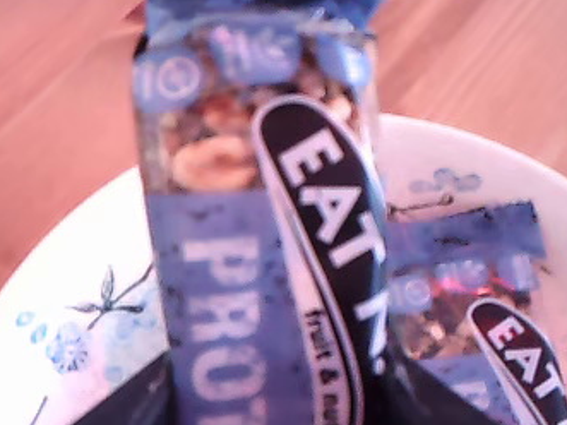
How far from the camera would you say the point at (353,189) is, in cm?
11.4 cm

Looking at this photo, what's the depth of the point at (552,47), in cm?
26.9 cm

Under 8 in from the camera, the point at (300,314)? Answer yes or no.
yes

